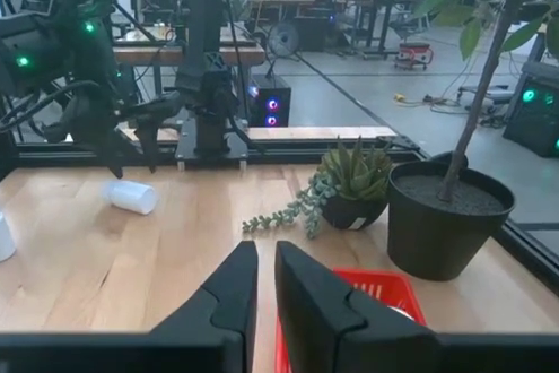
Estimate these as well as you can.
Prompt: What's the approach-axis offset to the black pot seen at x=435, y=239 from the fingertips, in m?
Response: About 0.236 m along the axis.

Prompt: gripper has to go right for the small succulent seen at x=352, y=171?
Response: yes

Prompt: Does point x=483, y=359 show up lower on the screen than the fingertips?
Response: Yes.

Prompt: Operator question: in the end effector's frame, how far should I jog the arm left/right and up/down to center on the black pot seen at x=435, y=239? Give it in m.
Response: Aligning the claw with the black pot seen at x=435, y=239 in gripper coordinates takes 0.193 m right and 0.108 m down.

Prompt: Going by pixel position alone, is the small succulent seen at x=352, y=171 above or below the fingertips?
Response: The small succulent seen at x=352, y=171 appears above the fingertips in the picture.

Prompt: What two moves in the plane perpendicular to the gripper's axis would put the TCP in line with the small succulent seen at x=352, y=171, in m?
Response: It's 0.130 m right and 0.062 m down in the gripper's frame.

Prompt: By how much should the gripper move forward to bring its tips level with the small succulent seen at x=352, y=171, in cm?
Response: 32.3 cm.

